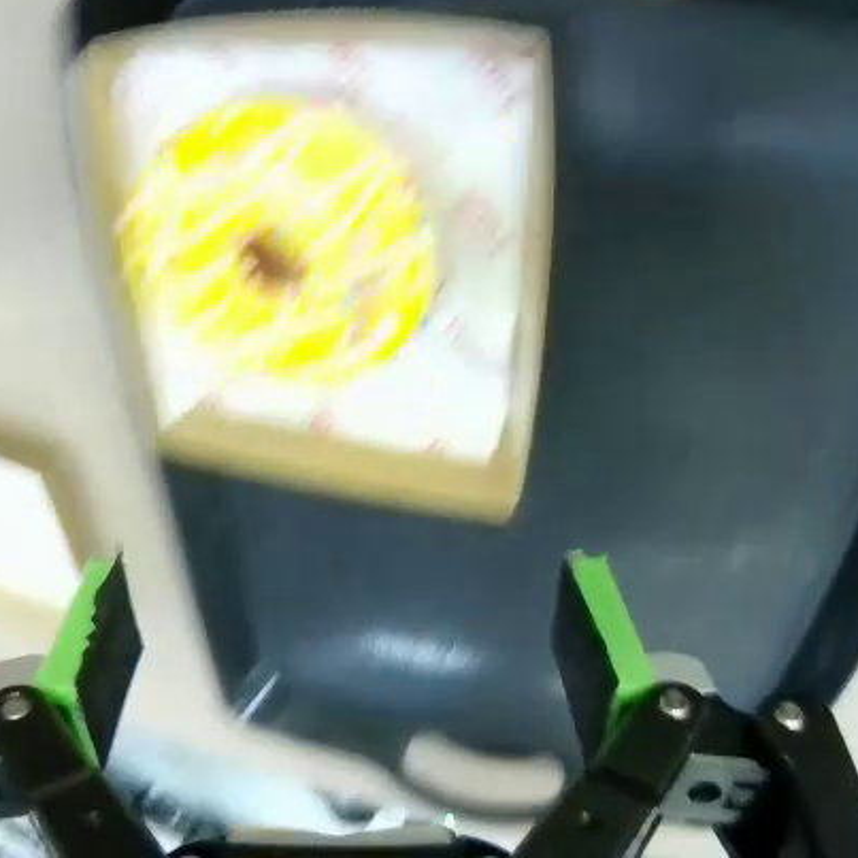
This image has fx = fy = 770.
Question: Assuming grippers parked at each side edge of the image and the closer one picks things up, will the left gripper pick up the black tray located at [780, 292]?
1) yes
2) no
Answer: 2)

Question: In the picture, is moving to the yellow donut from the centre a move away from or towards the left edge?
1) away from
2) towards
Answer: 2)

